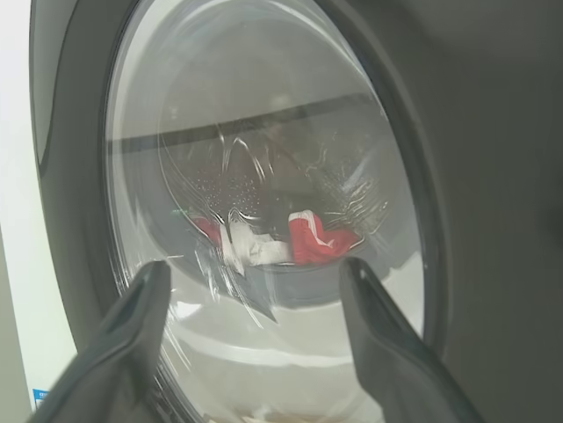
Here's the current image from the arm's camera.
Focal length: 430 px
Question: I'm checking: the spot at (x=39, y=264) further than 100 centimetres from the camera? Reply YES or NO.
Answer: NO

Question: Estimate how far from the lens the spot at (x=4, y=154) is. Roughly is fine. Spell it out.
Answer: forty-one centimetres

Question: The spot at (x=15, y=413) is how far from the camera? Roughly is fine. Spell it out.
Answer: sixty-four centimetres

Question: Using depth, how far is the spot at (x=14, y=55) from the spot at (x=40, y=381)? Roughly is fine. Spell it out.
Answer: forty centimetres

